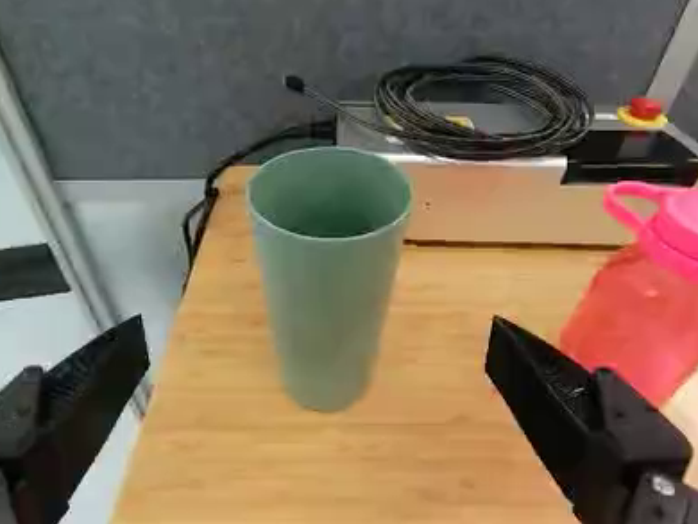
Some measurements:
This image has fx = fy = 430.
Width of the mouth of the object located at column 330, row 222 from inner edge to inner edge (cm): 8
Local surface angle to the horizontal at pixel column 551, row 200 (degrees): 88
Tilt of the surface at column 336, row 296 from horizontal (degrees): 86
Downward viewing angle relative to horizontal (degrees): 43
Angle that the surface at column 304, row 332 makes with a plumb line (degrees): 4
